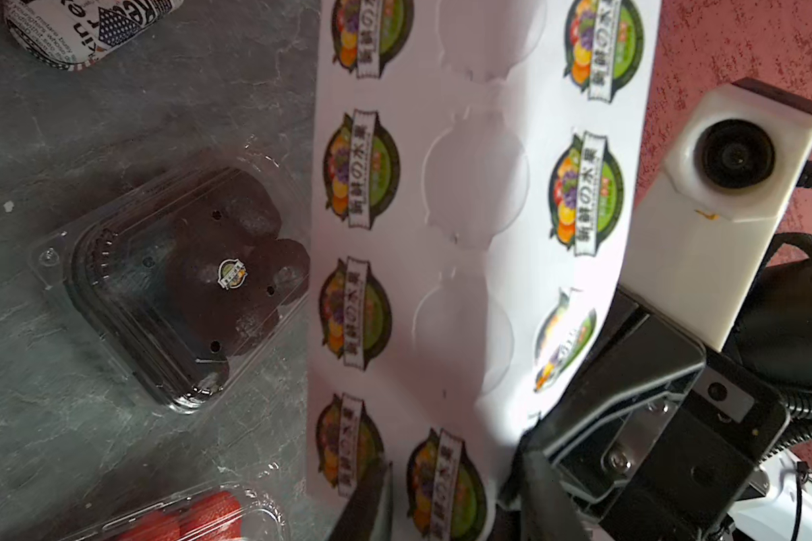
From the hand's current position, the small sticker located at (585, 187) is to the right.
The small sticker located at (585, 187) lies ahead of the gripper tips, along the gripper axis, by 17 mm.
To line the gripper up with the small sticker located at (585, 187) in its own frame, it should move 24 mm to the right and 54 mm up.
